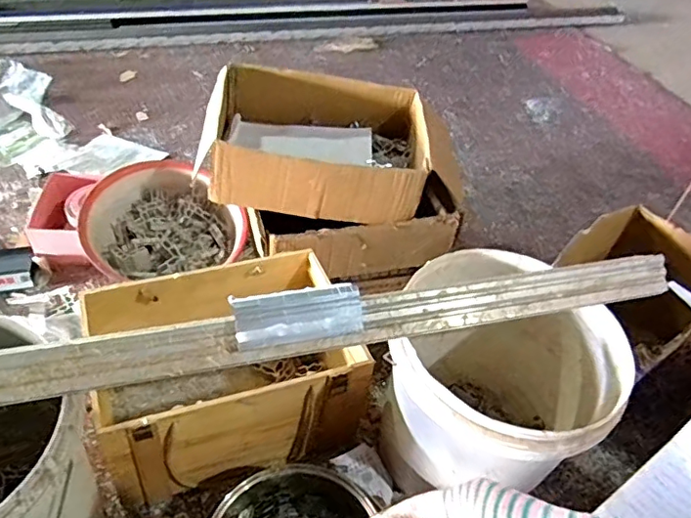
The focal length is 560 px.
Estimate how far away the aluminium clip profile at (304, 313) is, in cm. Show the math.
Endpoints: (233, 325), (362, 306)
True size: about 14.4 cm
Apparent size = sqrt((362 - 233)^2 + (325 - 306)^2) = 130 px
Depth = focal length * true size / apparent size = 560 * 14.4 / 130 = 62.0 cm
